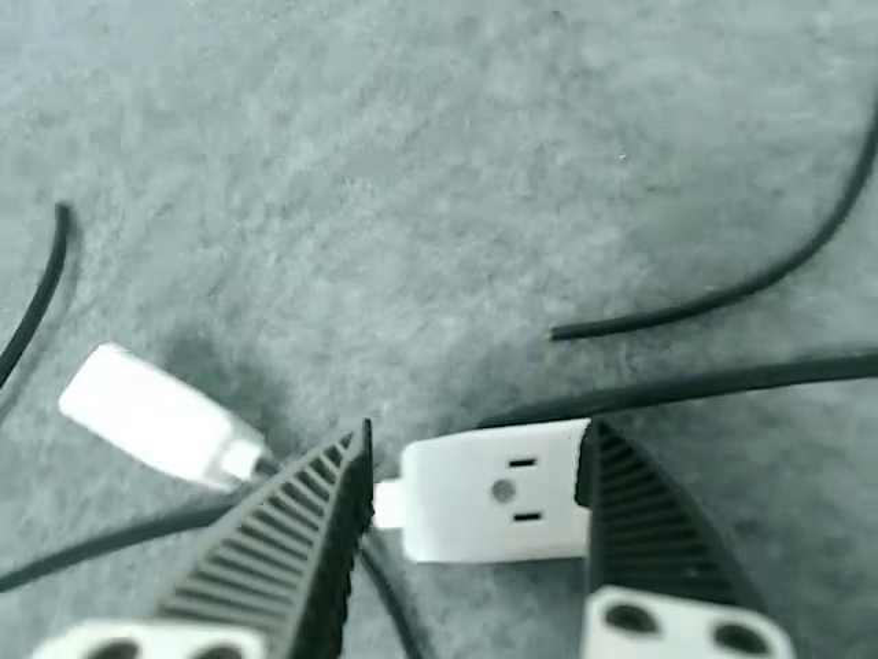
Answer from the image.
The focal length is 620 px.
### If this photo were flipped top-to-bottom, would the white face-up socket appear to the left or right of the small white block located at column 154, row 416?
right

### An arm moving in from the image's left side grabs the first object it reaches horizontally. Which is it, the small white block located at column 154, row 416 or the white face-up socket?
the small white block

